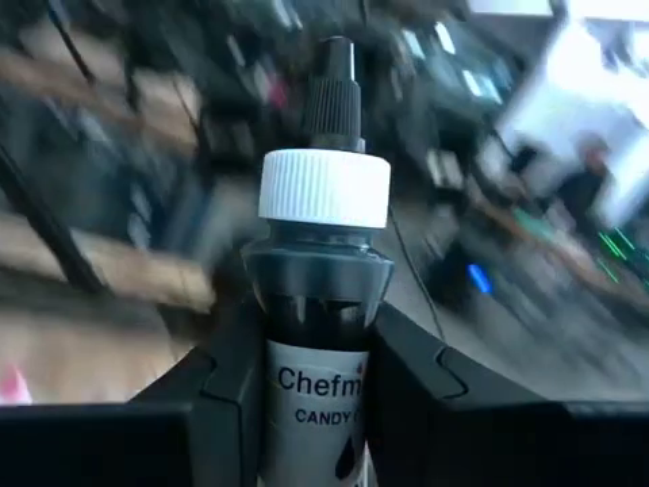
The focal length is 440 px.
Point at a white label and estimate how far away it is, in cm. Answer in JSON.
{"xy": [313, 426], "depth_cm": 8.0}
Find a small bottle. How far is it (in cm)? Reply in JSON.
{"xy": [319, 272], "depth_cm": 8.0}
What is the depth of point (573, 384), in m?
3.231
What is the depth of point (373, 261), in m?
0.082
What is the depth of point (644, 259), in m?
3.553
